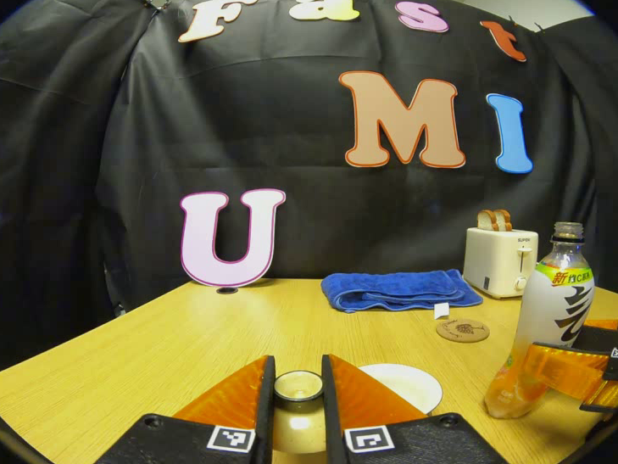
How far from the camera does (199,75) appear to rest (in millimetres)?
693

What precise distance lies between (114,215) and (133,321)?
1.380 feet

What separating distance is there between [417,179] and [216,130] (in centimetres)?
59.7

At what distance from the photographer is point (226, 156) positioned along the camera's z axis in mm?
742

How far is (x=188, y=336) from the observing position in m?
0.365

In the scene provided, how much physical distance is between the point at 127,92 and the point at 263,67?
17.34 inches

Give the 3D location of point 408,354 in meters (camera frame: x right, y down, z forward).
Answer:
(0.131, 0.180, 0.304)

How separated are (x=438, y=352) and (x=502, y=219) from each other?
41.1 cm

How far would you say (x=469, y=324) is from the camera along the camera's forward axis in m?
0.368

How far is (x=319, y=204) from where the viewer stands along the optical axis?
2.381 feet

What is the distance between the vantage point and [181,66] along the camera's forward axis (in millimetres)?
681

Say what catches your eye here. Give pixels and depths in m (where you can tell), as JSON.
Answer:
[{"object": "bottle", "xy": [555, 310]}, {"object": "pale teacup lid", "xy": [298, 424], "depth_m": 0.094}]

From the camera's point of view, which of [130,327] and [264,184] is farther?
[264,184]

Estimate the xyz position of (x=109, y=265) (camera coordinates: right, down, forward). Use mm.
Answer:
(-608, 112, 664)

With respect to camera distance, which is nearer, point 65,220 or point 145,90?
point 65,220

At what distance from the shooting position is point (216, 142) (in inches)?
28.93

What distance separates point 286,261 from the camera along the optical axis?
0.761 metres
